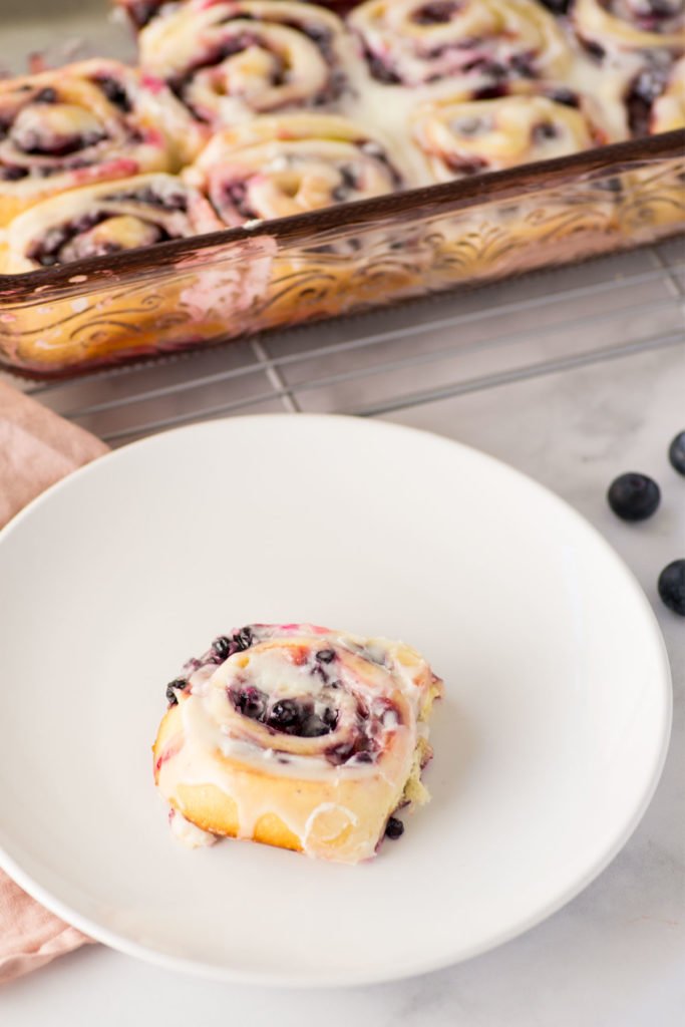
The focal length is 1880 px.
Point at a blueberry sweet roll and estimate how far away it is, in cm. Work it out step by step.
Pixel: (297, 739)
Endpoints: (155, 760), (426, 721)
Size in pixels = sqrt((426 - 155)**2 + (760 - 721)**2) = 274 px
Actual size ~ 7.6 cm
Distance from the camera = focal length * actual size / size in pixels = 1880 * 7.6 / 274 = 52.1 cm
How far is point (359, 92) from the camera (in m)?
0.74
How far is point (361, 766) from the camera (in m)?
0.51
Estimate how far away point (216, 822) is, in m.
0.52
